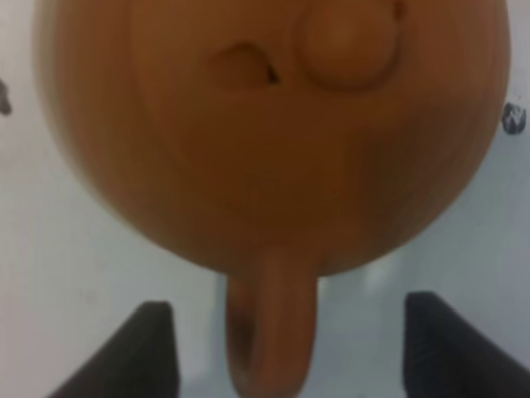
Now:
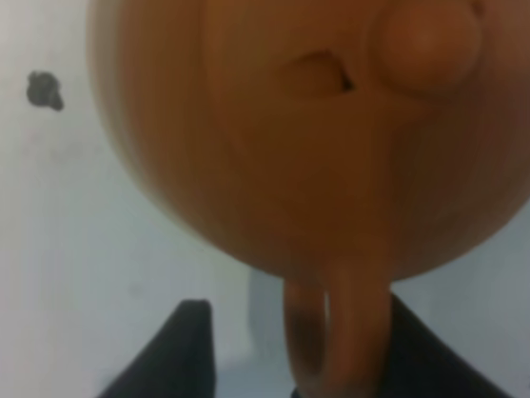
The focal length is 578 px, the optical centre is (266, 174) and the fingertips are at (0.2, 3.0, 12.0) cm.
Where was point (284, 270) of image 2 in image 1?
[224, 267]
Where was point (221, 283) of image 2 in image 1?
[181, 284]
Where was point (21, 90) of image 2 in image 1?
out of view
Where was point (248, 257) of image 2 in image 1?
[190, 254]
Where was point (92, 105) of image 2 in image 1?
[41, 109]
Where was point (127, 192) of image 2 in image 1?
[77, 196]
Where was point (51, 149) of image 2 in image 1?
[0, 154]
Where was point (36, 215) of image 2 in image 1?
out of view
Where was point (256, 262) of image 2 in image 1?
[199, 259]
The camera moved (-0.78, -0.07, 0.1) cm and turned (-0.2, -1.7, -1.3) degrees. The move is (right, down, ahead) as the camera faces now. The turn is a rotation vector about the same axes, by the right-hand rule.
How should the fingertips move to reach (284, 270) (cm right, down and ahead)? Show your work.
In image 1: (224, 267)
Lens distortion: small
With the camera's turn undone = (224, 267) rotated by (0.2, 1.7, 1.3) degrees = (239, 264)
Parallax in x = 239 - 284 = -45 px
Pixels from centre = 239 - 266 = -27 px
Depth = (focal length * move right - pixels from centre * move ahead) / parallax = (578 * (-0.78) - (-27) * 0.1) / (-45) = (-450.84 - (-2.7)) / (-45) = -448.14 / (-45) = 10.0 cm
Right of the camera = (x - centre x) * depth / focal length = (284 - 266) * 10.0 / 578 = 0.3 cm
Down from the camera = (y - centre y) * depth / focal length = (270 - 174) * 10.0 / 578 = 1.7 cm
Offset = (right, down, depth) - fingertips = (0.3, 1.7, 10.0) - (0.2, 3.0, 12.0) = (0.1, -1.3, -2.0) cm
Is that point where the fingertips would close? no
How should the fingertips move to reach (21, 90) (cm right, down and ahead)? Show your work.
In image 1: out of view, so can't triangulate
Depth by eye ~ 14.5 cm
Right of the camera = (x - centre x) * depth / focal length = (21 - 266) * 14.5 / 578 = -6.1 cm
Down from the camera = (y - centre y) * depth / focal length = (90 - 174) * 14.5 / 578 = -2.1 cm
Offset = (right, down, depth) - fingertips = (-6.1, -2.1, 14.5) - (0.2, 3.0, 12.0) = (-6.3, -5.1, 2.5) cm
Is that point where the fingertips would close? no
